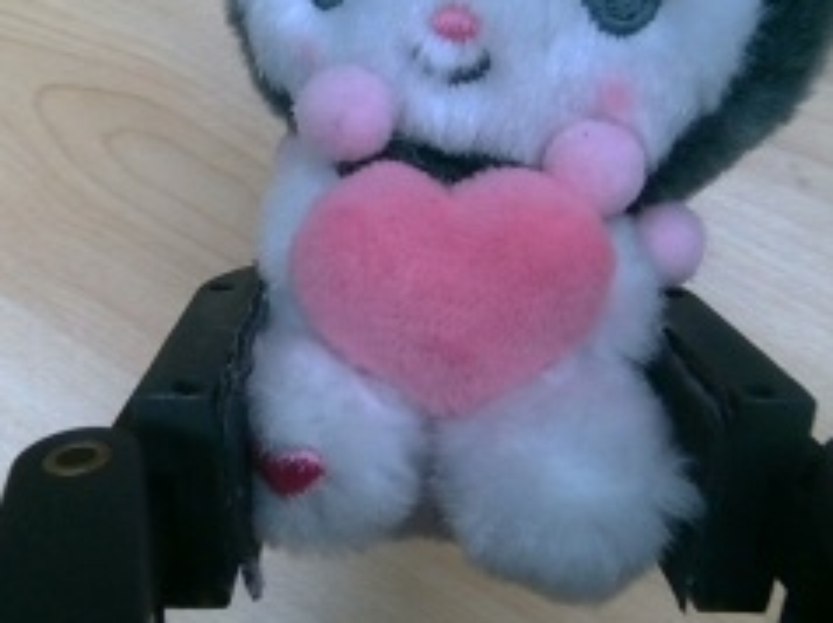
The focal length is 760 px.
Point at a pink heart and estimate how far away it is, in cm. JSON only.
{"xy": [453, 274], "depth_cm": 7.6}
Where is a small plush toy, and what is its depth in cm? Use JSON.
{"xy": [533, 43], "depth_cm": 7.6}
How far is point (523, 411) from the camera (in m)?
0.08
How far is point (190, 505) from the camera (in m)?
0.08
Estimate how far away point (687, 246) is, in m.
0.09
